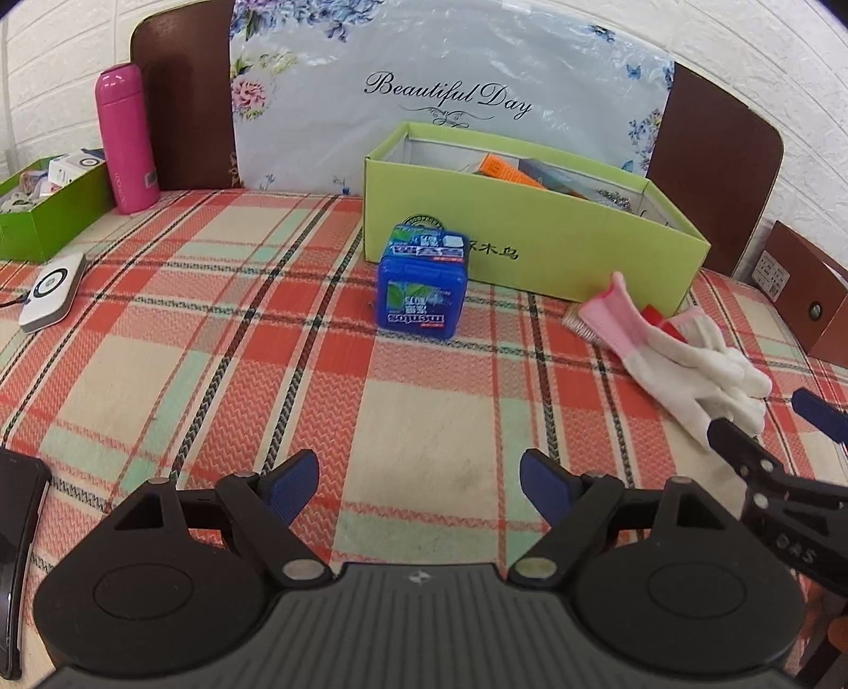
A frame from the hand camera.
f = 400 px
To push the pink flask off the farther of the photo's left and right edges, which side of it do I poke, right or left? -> Left.
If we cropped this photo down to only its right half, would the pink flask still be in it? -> No.
